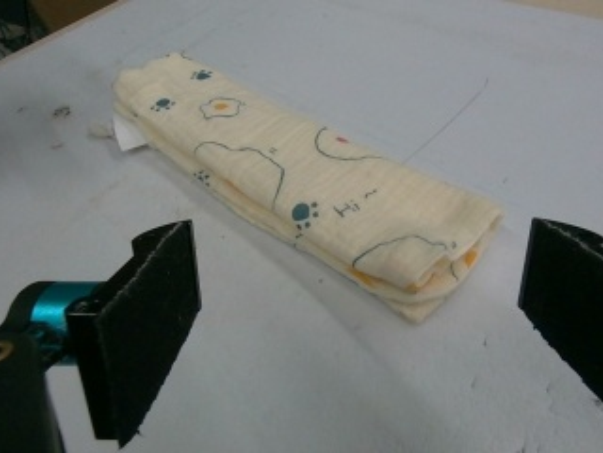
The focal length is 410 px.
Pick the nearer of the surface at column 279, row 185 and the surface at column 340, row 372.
the surface at column 340, row 372
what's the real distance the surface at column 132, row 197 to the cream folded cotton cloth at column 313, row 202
14cm
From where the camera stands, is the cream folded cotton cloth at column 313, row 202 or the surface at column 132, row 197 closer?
the cream folded cotton cloth at column 313, row 202
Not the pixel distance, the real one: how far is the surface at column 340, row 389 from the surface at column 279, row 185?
11cm
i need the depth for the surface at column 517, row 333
17cm
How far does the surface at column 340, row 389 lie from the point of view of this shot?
17cm
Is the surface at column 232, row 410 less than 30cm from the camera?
yes
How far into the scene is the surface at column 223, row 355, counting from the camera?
20cm
